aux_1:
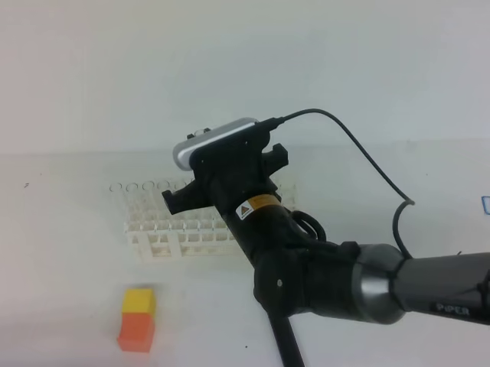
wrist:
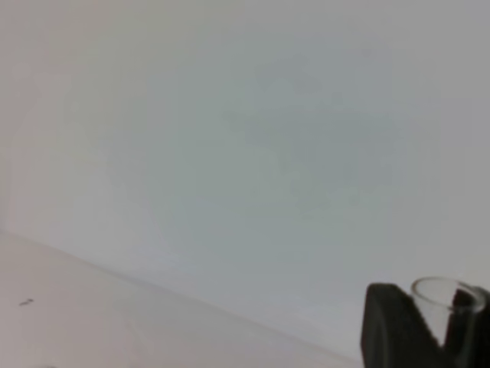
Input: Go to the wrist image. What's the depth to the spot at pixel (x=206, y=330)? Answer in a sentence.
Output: The range from the camera to the spot at pixel (x=206, y=330) is 43.4 centimetres.
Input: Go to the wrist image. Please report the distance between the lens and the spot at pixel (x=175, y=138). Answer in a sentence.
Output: Relative to the camera, the spot at pixel (x=175, y=138) sits at a depth of 41.3 centimetres.
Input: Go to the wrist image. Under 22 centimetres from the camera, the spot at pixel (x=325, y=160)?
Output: Nope
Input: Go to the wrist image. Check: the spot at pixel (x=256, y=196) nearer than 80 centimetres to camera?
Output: Yep
